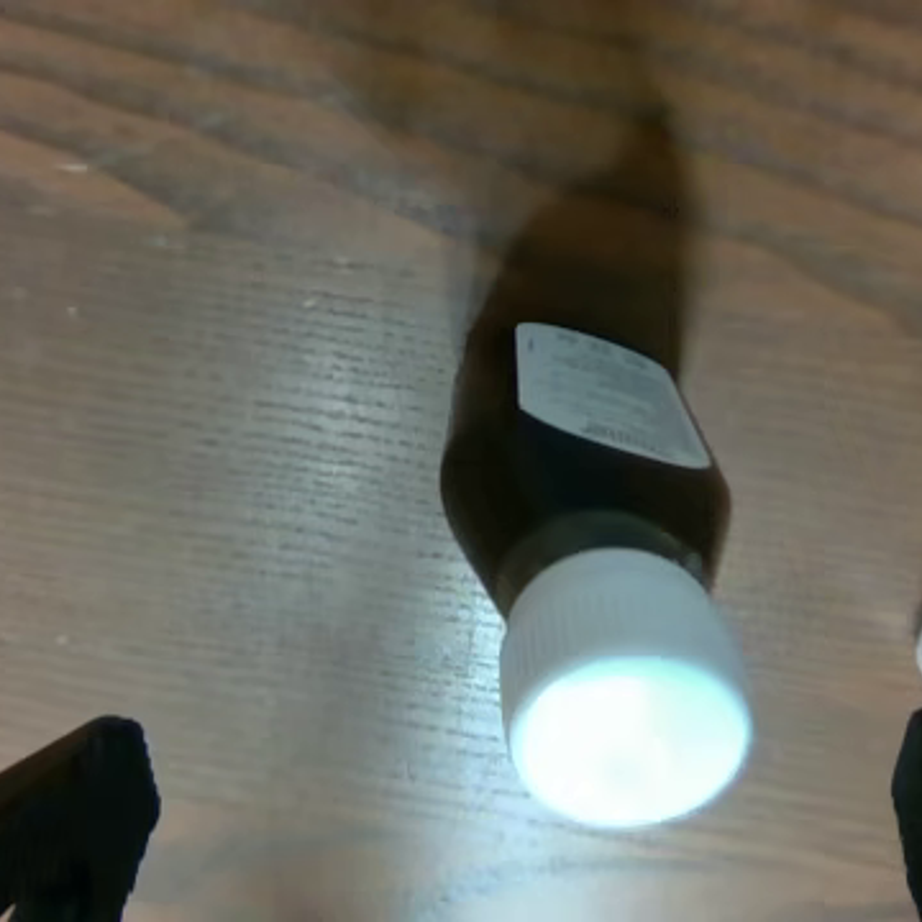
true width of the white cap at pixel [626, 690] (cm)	3
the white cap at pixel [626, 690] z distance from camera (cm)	9
